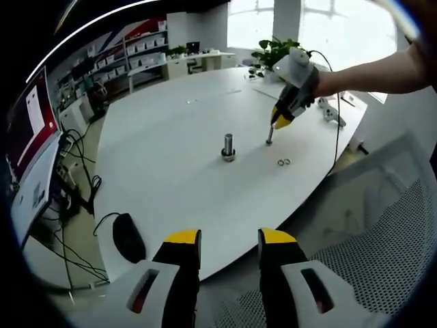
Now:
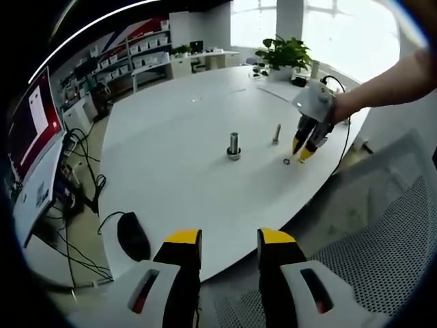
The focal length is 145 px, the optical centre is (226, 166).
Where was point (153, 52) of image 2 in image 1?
[150, 53]
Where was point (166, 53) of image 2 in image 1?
[163, 54]
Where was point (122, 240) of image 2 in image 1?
[118, 242]
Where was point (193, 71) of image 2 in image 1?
[189, 72]
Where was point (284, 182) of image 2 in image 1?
[278, 183]
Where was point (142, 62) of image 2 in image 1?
[138, 63]
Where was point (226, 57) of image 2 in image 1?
[222, 59]
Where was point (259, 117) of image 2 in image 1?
[254, 118]
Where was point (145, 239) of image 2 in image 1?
[140, 240]
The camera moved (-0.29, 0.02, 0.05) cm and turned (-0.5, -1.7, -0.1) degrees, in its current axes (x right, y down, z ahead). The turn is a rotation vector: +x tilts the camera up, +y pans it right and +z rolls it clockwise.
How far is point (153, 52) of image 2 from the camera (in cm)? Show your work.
In image 1: (150, 53)
Lens distortion: too large to triangulate
Depth by eye: about 329.2 cm
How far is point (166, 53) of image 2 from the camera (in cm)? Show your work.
In image 1: (163, 54)
Lens distortion: too large to triangulate
Depth by eye: about 221.1 cm
